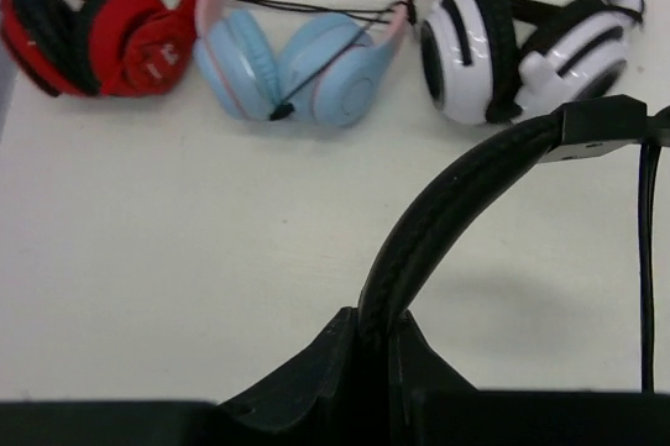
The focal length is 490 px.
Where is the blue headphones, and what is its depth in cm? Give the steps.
Position in the image: (322, 79)
Edge pixels: (194, 46), (394, 54)
Size in the image = sqrt((394 - 194)^2 + (54 - 46)^2) = 200 px
Physical size: about 15.1 cm
Depth = focal length * physical size / size in the image = 490 * 15.1 / 200 = 37.0 cm
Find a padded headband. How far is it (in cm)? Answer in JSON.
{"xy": [209, 10], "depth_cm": 40.0}
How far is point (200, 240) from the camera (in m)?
0.410
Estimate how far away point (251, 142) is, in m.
0.418
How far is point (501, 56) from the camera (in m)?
0.317
